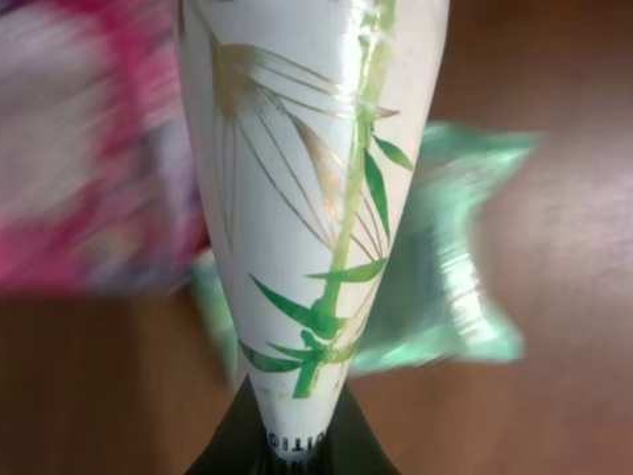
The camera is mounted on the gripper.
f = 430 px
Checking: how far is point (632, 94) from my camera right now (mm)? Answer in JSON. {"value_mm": 247}
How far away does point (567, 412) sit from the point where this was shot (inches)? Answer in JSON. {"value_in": 9.5}
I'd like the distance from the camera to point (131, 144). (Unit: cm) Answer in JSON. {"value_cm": 16.9}
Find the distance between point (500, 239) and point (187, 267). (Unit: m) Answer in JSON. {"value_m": 0.167}
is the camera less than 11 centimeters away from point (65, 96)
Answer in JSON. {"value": false}
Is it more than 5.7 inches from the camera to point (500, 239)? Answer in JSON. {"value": true}
